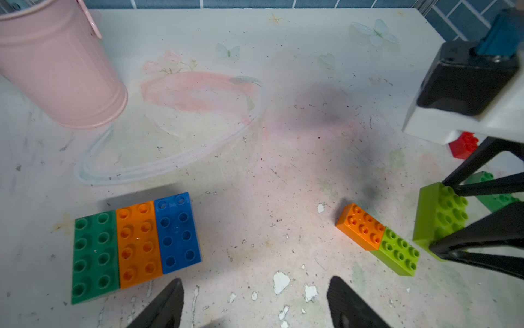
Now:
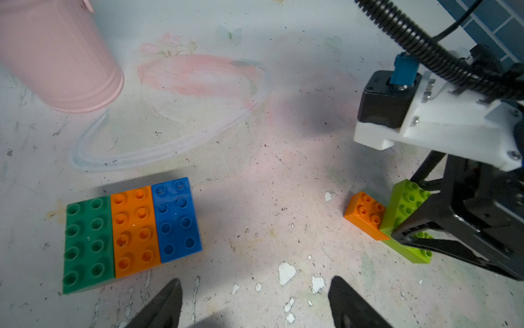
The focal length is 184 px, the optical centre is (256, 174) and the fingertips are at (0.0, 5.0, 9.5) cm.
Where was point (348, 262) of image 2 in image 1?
[339, 271]
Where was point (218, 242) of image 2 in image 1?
[216, 252]
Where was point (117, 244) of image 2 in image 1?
[122, 256]
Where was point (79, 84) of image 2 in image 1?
[86, 103]
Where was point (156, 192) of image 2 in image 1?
[159, 207]
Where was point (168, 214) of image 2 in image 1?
[170, 228]
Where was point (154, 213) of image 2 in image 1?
[157, 227]
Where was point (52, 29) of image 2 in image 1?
[64, 56]
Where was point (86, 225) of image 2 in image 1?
[93, 239]
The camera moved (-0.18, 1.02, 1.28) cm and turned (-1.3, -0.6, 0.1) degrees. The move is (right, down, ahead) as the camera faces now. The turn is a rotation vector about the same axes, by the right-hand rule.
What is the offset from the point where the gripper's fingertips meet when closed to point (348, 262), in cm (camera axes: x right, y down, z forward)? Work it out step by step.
In image 1: (339, 271)
Lens distortion: small
With the camera's turn undone = (339, 271) rotated by (1.3, 0.6, -0.1) degrees = (341, 266)
Disparity in x = 341 - 348 = -7 px, too small to triangulate
Estimated depth: about 20.6 cm
Right of the camera: about 10.4 cm
Down from the camera: about 9.1 cm
From the fingertips = (right, down, depth) - fingertips = (10.4, 9.1, 20.6) - (0.0, 5.0, 9.5) = (10.4, 4.1, 11.1) cm
Between the fingers? no
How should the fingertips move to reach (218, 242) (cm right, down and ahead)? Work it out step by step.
In image 1: (216, 252)
Lens distortion: small
With the camera's turn undone = (216, 252) rotated by (1.3, 0.6, -0.1) degrees = (219, 247)
Disparity in y = 247 - 242 = 5 px, too small to triangulate
Estimated depth: about 19.3 cm
Right of the camera: about -3.9 cm
Down from the camera: about 6.5 cm
From the fingertips = (right, down, depth) - fingertips = (-3.9, 6.5, 19.3) - (0.0, 5.0, 9.5) = (-3.9, 1.5, 9.8) cm
Between the fingers? no
